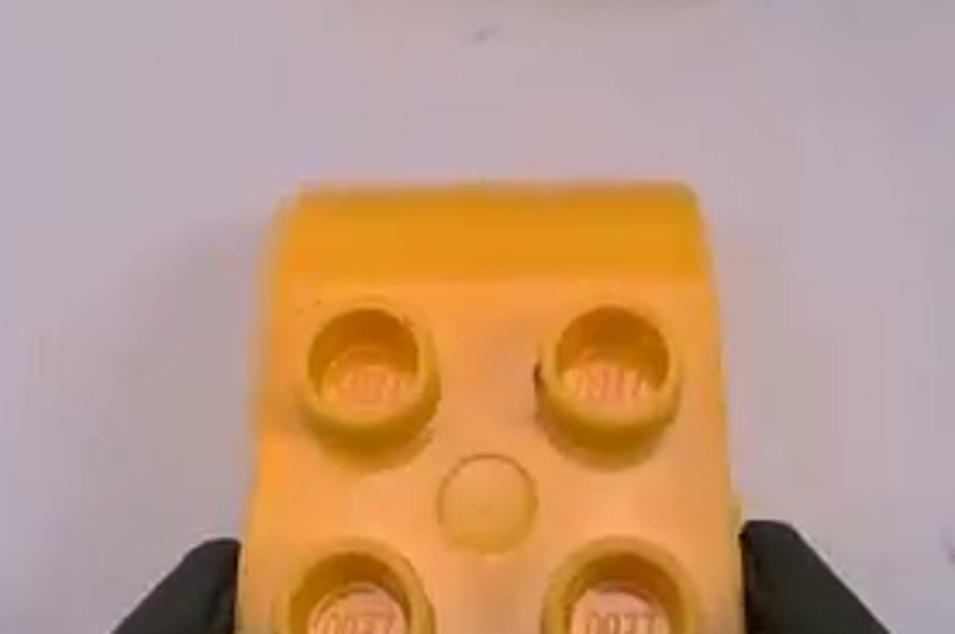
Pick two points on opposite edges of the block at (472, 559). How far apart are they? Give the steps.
Real span ≈ 3.2 cm
Edges: (243, 559), (736, 559)
Span in the image = 736 - 243 = 493 px
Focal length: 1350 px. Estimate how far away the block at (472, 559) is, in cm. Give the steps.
Depth = focal length · real span / span in the image = 1350 · 3.2 / 493 = 8.8 cm
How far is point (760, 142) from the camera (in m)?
0.125
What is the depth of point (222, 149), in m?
0.129
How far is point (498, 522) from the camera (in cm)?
8.7
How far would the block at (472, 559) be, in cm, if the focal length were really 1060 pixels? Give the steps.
Depth = focal length · real span / span in the image = 1060 · 3.2 / 493 = 6.9 cm
